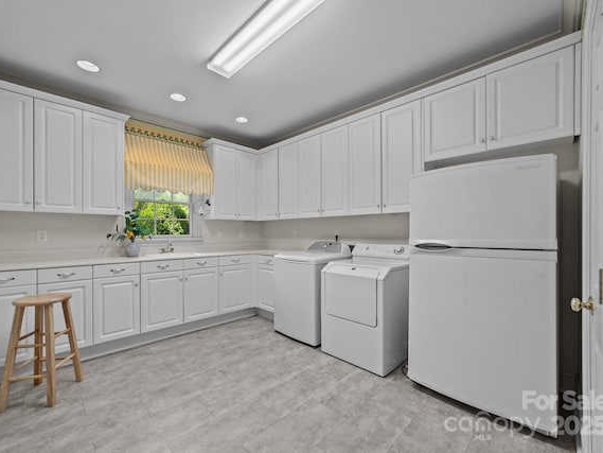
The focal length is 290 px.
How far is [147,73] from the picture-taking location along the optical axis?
8.65 feet

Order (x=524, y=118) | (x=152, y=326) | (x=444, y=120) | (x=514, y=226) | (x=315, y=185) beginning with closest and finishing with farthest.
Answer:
(x=514, y=226), (x=524, y=118), (x=444, y=120), (x=152, y=326), (x=315, y=185)

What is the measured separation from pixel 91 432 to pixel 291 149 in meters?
3.37

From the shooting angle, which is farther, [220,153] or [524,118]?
[220,153]

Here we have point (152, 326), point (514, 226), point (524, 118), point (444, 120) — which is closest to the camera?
point (514, 226)

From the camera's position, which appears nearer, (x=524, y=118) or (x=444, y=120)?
(x=524, y=118)

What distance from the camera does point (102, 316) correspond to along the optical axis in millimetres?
2674

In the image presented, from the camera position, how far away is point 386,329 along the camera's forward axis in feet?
7.94

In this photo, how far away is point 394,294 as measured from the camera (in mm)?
2514

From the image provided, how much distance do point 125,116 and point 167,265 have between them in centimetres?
167

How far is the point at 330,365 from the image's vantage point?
261cm

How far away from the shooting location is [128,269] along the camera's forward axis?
9.35 ft

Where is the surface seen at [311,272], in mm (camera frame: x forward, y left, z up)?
(2987, -92, -467)

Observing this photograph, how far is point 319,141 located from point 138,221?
2.46 metres

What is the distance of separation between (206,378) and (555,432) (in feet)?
7.56

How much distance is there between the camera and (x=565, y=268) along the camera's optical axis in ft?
7.27

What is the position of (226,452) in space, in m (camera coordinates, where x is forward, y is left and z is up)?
(1.57, 0.41, -1.23)

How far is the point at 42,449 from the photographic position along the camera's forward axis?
1.56 meters

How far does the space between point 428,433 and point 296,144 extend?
10.6 ft

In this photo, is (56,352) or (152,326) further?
(152,326)

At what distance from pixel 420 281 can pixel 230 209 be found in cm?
277

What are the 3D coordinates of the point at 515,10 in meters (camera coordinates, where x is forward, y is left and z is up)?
(1.98, -1.42, 1.44)

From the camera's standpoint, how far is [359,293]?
2.54 m
